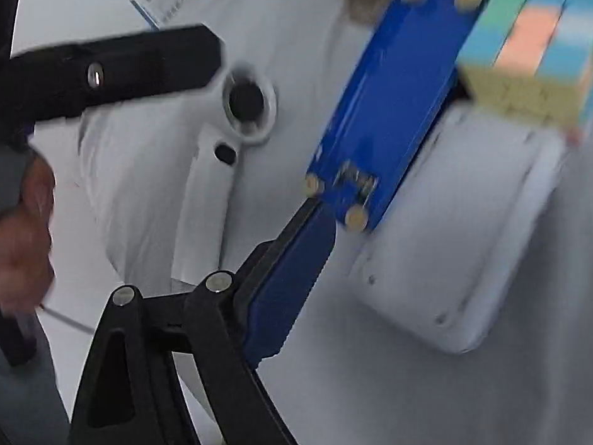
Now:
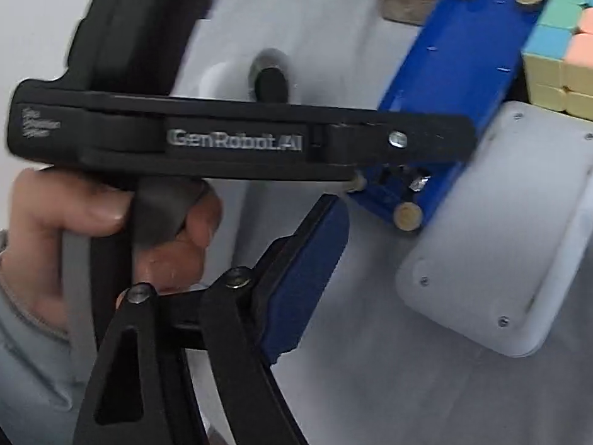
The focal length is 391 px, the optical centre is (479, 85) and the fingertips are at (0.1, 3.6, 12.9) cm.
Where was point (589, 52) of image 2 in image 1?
[521, 52]
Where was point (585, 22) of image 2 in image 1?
[521, 21]
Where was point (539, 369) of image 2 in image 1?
[481, 363]
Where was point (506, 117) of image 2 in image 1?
[450, 119]
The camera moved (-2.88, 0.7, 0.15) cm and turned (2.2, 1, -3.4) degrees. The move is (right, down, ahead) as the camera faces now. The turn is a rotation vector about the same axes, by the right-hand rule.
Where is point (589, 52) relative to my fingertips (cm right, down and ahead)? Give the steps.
Match in image 1: (521, 52)
Lens distortion: small
Corrected for the turn = (521, 52) rotated by (-2.2, -1, 3.4) degrees = (515, 69)
Parallax in x = 515 - 589 = -74 px
Pixels from centre = 515 - 479 = 36 px
Depth = (focal length · move right - pixels from centre · move ahead) / parallax = (391 · (-2.88) - 36 · 0.15) / (-74) = (-1126.08 - 5.4) / (-74) = -1131.48 / (-74) = 15.3 cm
Right of the camera ≈ 4.5 cm
Down from the camera ≈ -1.4 cm
From the fingertips = (right, down, depth) - fingertips = (4.5, -1.4, 15.3) - (0.1, 3.6, 12.9) = (4.4, -5.0, 2.4) cm
Would the fingertips close on that exact spot? no
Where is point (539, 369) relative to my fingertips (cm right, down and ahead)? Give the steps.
Match in image 1: (481, 363)
Lens distortion: too large to triangulate
Depth ≈ 12.0 cm
Right of the camera ≈ 2.3 cm
Down from the camera ≈ 10.9 cm
From the fingertips = (right, down, depth) - fingertips = (2.3, 10.9, 12.0) - (0.1, 3.6, 12.9) = (2.2, 7.3, -0.9) cm
Would the fingertips close on that exact spot? no
